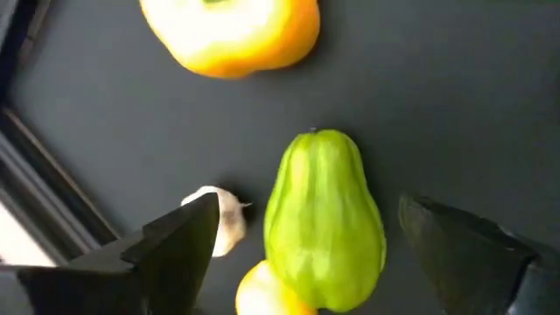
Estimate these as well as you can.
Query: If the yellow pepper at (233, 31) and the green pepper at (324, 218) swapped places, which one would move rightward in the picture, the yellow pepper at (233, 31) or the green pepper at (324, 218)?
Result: The yellow pepper
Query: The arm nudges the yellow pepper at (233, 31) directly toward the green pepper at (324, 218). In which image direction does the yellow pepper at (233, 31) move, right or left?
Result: Right
